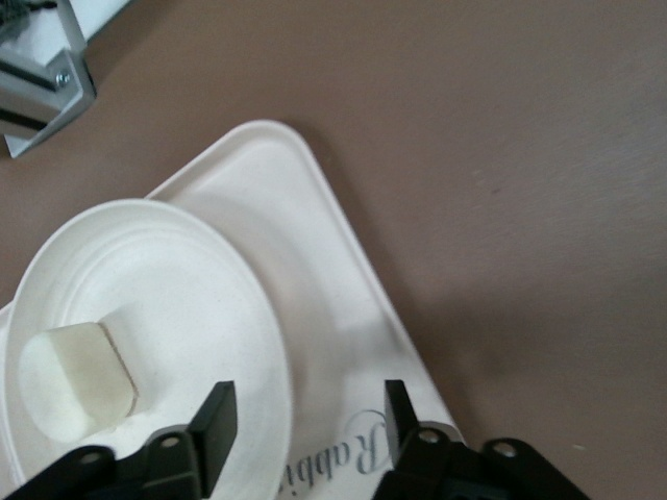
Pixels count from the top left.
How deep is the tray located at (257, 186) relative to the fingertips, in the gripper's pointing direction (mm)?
74 millimetres
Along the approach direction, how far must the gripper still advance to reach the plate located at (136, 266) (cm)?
9 centimetres
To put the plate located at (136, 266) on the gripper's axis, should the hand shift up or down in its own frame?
up
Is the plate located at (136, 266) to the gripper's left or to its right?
left
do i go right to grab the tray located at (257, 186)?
no
